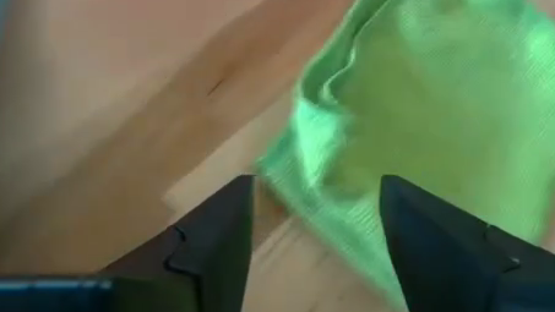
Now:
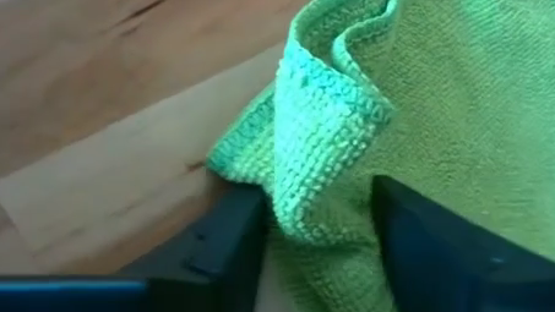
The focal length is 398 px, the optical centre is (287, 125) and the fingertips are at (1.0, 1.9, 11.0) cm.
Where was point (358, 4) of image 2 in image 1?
[332, 60]
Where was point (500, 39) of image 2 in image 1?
[432, 50]
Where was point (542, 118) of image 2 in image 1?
[477, 94]
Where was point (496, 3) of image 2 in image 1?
[424, 27]
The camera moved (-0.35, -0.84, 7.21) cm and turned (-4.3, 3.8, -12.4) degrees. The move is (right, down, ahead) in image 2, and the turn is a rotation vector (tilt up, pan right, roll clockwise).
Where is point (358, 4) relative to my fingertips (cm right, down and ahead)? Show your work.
In image 1: (332, 60)
Lens distortion: small
Corrected for the turn = (332, 60) rotated by (4.3, -3.8, 12.4) degrees = (322, 38)
Parallax in x = 322 - 358 = -36 px
Pixels from centre = 322 - 287 = 35 px
Depth = (focal length * move right - pixels from centre * move ahead) / parallax = (398 * (-0.35) - 35 * 7.21) / (-36) = (-139.3 - 252.35) / (-36) = -391.65 / (-36) = 10.9 cm
Right of the camera = (x - centre x) * depth / focal length = (358 - 287) * 10.9 / 398 = 1.9 cm
Down from the camera = (y - centre y) * depth / focal length = (4 - 125) * 10.9 / 398 = -3.3 cm
Offset = (right, down, depth) - fingertips = (1.9, -3.3, 10.9) - (1.0, 1.9, 11.0) = (0.9, -5.2, -0.1) cm
Between the fingers? no
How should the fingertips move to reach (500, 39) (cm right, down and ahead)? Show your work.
In image 1: (432, 50)
Lens distortion: small
Corrected for the turn = (432, 50) rotated by (4.3, -3.8, 12.4) degrees = (420, 51)
Parallax in x = 420 - 500 = -80 px
Pixels from centre = 420 - 287 = 133 px
Depth = (focal length * move right - pixels from centre * move ahead) / parallax = (398 * (-0.35) - 133 * 7.21) / (-80) = (-139.3 - 958.93) / (-80) = -1098.23 / (-80) = 13.7 cm
Right of the camera = (x - centre x) * depth / focal length = (500 - 287) * 13.7 / 398 = 7.3 cm
Down from the camera = (y - centre y) * depth / focal length = (39 - 125) * 13.7 / 398 = -3.0 cm
Offset = (right, down, depth) - fingertips = (7.3, -3.0, 13.7) - (1.0, 1.9, 11.0) = (6.3, -4.9, 2.7) cm
Between the fingers? no
